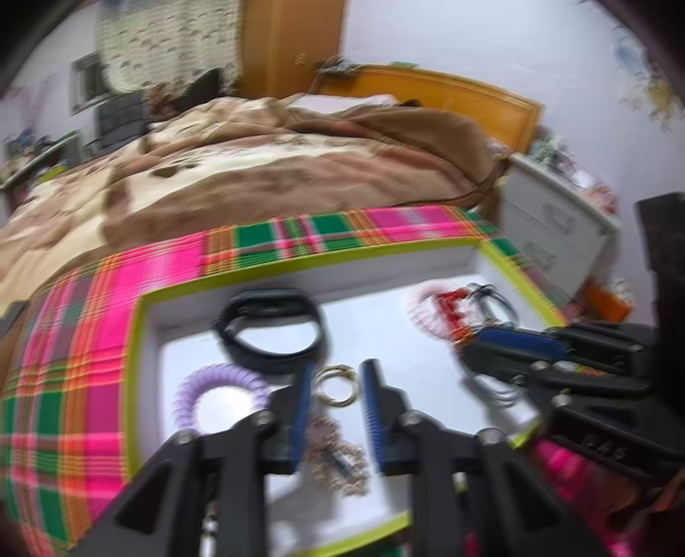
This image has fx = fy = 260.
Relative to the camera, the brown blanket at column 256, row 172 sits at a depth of 49.4 cm.
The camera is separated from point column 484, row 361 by 12.7 cm.
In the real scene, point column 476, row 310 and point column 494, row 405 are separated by 8.2 cm, point to point.
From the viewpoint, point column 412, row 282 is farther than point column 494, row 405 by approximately 6.9 cm.
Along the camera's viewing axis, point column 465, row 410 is 13.6 cm out.
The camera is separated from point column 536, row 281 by 24.3 cm.
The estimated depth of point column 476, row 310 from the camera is 19.5 cm.
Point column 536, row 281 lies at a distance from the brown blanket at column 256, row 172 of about 53.8 cm.
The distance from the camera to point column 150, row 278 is 18.6 cm.
